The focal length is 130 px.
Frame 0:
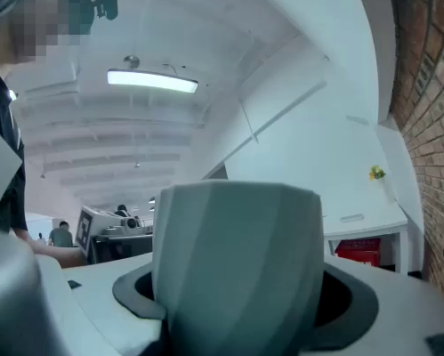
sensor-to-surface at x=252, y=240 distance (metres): 0.054
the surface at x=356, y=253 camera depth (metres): 0.610
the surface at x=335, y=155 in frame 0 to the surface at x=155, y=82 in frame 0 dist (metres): 2.289
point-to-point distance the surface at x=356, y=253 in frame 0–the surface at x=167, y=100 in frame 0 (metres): 3.592
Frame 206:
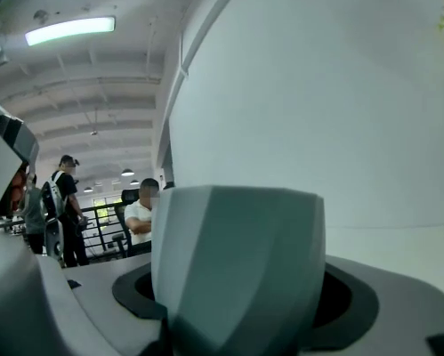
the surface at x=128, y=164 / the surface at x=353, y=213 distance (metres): 7.415
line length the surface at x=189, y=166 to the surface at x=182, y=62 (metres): 1.003
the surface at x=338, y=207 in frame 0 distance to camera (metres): 1.073
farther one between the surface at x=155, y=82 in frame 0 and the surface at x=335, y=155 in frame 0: surface at x=155, y=82 in frame 0
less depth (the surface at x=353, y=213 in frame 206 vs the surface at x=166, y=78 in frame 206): surface at x=353, y=213 in frame 206
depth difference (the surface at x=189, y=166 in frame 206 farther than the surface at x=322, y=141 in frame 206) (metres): 1.003
